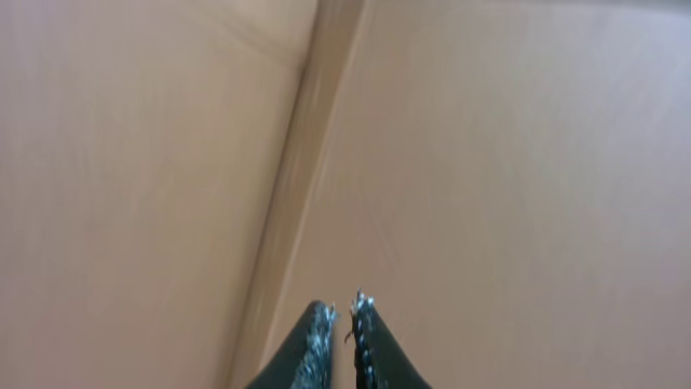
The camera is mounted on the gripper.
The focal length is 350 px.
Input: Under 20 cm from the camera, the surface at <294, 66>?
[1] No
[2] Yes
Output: [1] No
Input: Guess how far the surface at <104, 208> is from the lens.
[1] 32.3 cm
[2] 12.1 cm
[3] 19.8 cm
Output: [1] 32.3 cm
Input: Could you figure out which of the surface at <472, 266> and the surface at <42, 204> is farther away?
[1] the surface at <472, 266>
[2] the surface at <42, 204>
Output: [1] the surface at <472, 266>
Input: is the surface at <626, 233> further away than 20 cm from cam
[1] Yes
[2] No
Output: [1] Yes
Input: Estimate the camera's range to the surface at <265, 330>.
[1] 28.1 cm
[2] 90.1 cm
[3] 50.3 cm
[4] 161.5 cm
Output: [3] 50.3 cm
